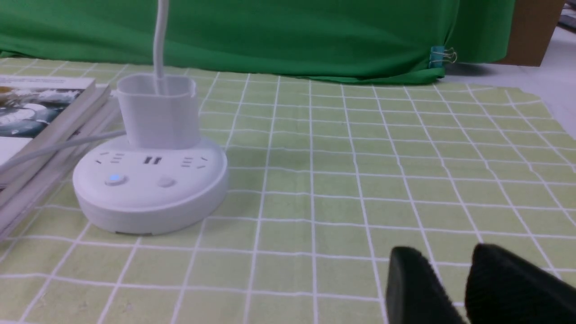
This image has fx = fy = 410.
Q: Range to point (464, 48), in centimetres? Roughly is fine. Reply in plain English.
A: Roughly 65 cm from the viewpoint.
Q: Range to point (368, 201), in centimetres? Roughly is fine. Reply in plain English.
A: Roughly 39 cm from the viewpoint.
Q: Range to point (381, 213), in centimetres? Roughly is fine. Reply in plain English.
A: Roughly 38 cm from the viewpoint.
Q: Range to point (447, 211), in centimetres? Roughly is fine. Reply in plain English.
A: Roughly 38 cm from the viewpoint.
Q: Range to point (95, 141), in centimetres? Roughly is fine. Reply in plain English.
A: Roughly 45 cm from the viewpoint.
